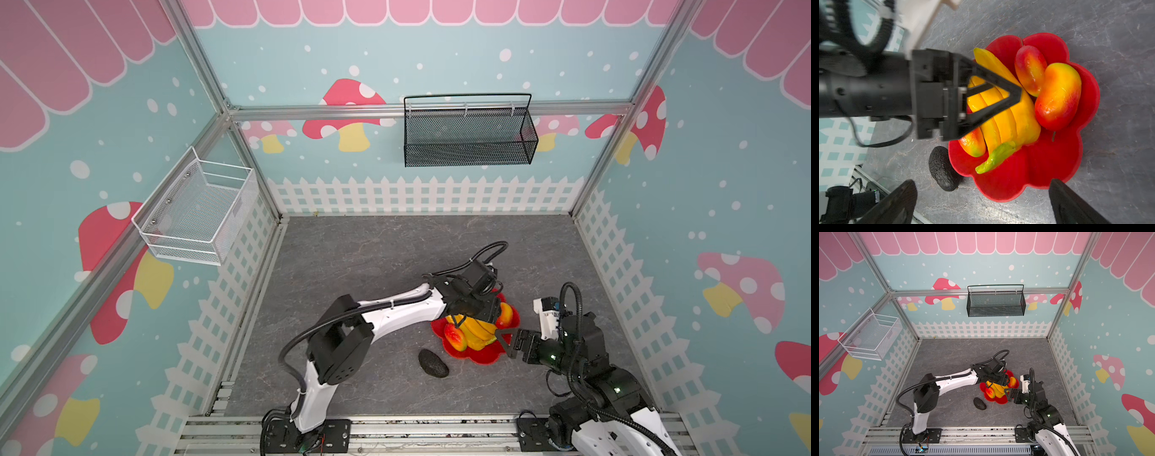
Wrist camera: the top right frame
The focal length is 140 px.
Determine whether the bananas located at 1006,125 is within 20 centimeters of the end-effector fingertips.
Yes
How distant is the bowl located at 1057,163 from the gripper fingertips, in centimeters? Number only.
12.8
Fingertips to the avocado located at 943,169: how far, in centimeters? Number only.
20.2
